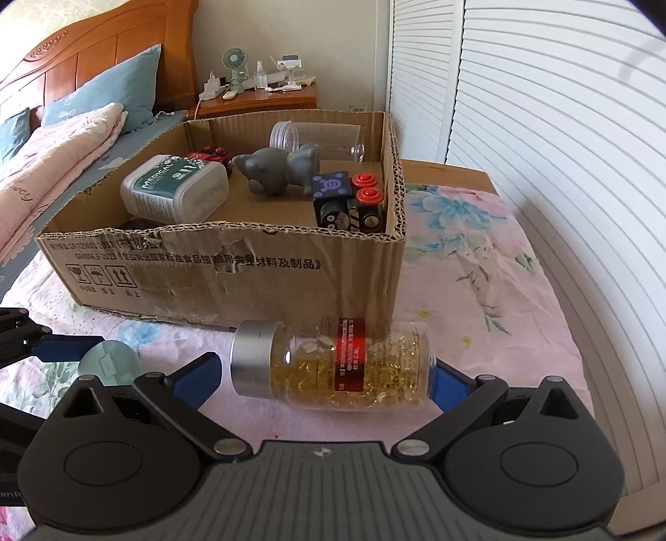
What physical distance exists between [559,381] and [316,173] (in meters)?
0.238

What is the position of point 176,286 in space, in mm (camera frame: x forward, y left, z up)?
(163, 83, -1)

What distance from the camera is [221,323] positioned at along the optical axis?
181 millimetres

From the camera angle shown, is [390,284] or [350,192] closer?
[390,284]

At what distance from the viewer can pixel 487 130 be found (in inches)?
18.06

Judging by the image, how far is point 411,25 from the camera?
0.755m

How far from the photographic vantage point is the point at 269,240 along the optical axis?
5.20 inches

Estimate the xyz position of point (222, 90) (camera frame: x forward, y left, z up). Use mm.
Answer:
(1058, 419, 804)

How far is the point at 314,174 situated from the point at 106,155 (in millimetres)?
893

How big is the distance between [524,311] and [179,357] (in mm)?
234

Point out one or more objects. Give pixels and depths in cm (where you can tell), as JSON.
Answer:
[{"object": "box", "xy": [233, 266], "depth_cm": 14.6}, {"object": "bed", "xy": [54, 154]}, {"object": "nightstand", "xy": [258, 98], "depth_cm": 94.0}, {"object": "clear jar", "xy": [316, 140]}, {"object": "white medical bottle", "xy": [175, 194], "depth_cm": 20.9}, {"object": "clear capsule bottle", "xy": [333, 364]}]

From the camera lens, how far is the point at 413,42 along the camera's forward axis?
777 millimetres

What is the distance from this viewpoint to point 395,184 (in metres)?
0.163

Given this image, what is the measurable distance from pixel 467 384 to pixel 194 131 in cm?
38.5

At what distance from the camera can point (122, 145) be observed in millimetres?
787

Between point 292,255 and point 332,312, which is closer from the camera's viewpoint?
point 292,255

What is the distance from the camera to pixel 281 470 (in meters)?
0.050

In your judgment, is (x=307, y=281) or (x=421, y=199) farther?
(x=421, y=199)
